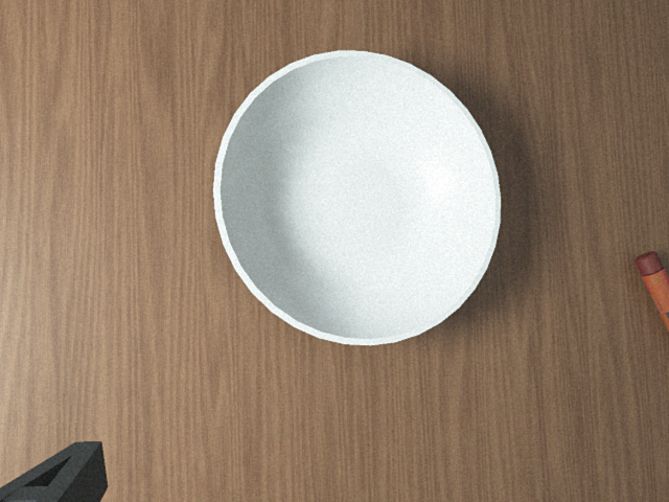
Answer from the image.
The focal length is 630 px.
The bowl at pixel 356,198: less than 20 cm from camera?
No.
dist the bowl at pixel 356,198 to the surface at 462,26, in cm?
I'd say 12.9 cm.
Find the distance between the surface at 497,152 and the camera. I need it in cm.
Somewhere near 37.5 cm.
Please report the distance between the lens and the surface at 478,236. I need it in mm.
That's 332 mm.
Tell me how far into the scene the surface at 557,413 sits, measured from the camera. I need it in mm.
Around 366 mm.
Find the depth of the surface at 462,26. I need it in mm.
Approximately 378 mm.
